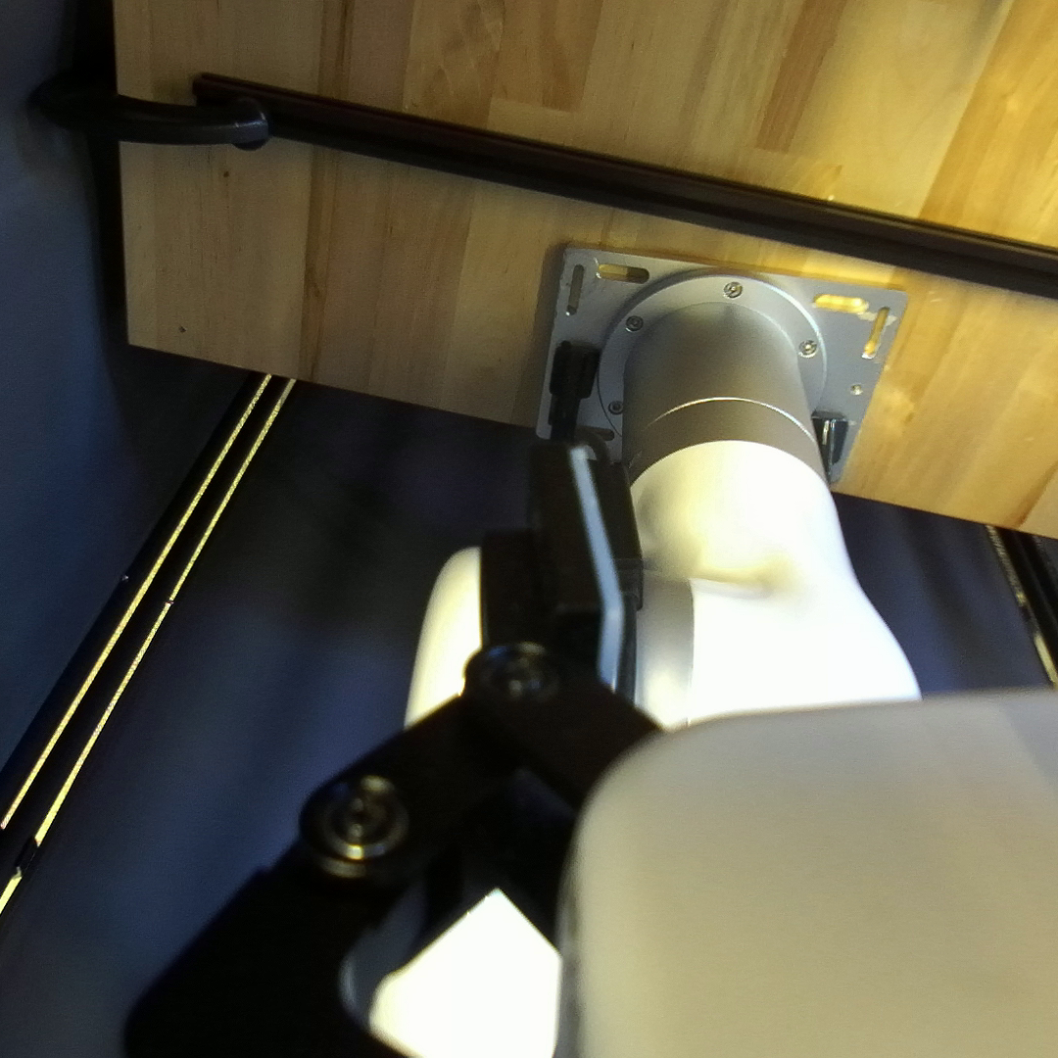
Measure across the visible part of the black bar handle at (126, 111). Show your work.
True span ≈ 11.9 cm
Edges: (31, 98), (270, 131)
Span in the image = √((270 - 31)² + (131 - 98)²) = 241 px
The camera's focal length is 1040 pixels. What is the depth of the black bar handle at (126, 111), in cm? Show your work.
Depth = focal length · true span / span in the image = 1040 · 11.9 / 241 = 51.4 cm
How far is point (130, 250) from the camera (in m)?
0.602
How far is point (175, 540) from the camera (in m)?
0.850
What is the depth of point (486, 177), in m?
0.535
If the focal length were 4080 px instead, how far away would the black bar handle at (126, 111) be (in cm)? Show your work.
Depth = focal length · true span / span in the image = 4080 · 11.9 / 241 = 201.5 cm
